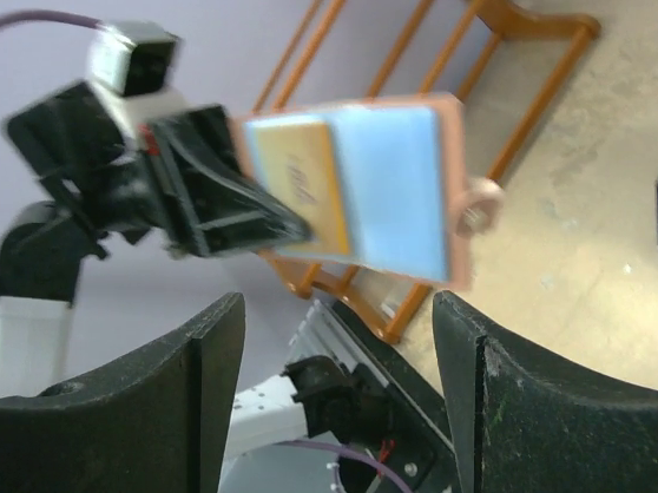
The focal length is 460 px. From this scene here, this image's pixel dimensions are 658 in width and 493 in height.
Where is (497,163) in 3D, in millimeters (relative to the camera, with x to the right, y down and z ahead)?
(219, -108, 597)

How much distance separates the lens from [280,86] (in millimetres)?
678

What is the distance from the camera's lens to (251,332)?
2.714 feet

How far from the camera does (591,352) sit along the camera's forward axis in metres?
0.432

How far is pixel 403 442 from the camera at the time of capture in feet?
1.840

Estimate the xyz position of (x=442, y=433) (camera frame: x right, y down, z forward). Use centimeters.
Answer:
(13.2, 21.7, 52.9)

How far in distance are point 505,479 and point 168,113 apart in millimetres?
311

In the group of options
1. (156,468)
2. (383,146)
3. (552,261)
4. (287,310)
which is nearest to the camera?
(156,468)

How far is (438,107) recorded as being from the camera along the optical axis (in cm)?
21.5

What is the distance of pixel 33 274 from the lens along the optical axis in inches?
14.48

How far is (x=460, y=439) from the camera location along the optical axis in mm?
116

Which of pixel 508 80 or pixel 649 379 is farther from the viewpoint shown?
pixel 508 80

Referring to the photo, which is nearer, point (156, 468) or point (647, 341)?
point (156, 468)

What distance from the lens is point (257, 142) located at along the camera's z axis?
0.981ft

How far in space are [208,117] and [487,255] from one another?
401 mm

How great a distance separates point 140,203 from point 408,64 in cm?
49.0

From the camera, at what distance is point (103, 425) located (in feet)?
0.204

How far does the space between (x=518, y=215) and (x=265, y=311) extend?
0.458 m

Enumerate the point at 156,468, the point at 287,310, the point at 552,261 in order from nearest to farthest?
the point at 156,468 → the point at 552,261 → the point at 287,310

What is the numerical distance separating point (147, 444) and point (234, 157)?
10.46 inches

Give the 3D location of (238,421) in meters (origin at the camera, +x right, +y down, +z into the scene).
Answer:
(-0.095, 0.185, 0.488)

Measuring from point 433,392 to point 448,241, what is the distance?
1.256 feet

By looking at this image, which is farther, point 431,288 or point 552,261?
point 431,288
